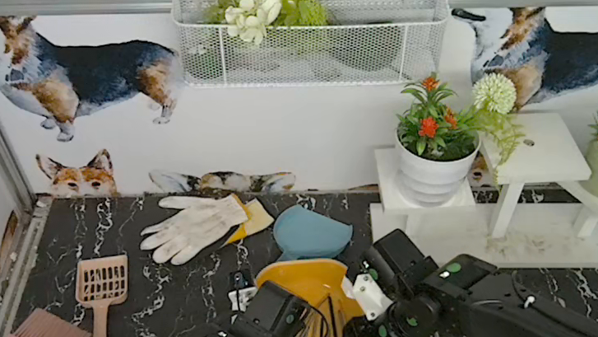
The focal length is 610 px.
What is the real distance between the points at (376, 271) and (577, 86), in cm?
64.1
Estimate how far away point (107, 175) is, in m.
1.239
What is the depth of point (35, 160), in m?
1.206
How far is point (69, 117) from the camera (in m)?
1.132
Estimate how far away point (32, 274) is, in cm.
112.1
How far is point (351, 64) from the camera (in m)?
0.990
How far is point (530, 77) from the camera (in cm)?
109.4
